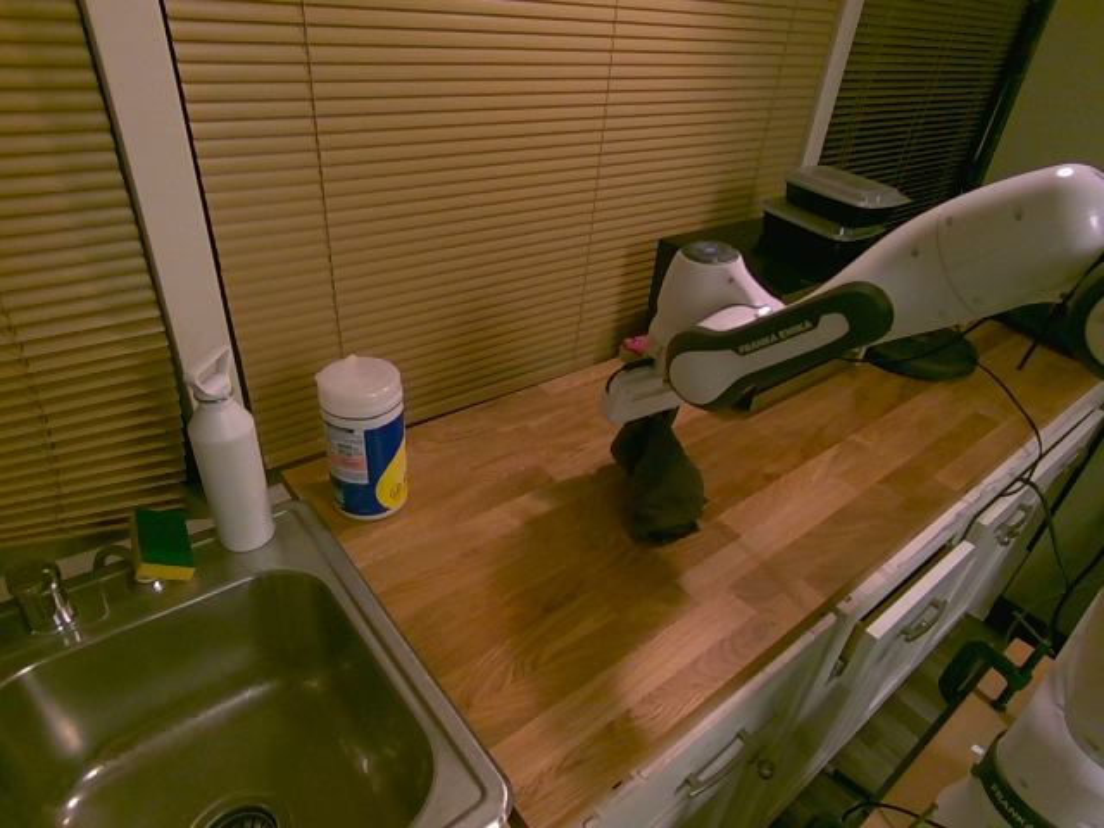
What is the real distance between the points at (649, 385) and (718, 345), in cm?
20.1
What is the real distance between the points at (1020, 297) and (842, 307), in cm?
13.8
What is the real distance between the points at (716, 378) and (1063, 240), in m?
0.32
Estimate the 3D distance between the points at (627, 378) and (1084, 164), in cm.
50.8
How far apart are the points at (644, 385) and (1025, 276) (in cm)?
44.8
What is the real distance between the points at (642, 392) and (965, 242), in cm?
43.4
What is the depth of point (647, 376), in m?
0.91
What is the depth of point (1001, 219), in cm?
55.4
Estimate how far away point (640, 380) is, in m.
0.91
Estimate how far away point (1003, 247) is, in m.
0.56
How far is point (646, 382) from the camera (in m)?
0.91
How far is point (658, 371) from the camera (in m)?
0.91
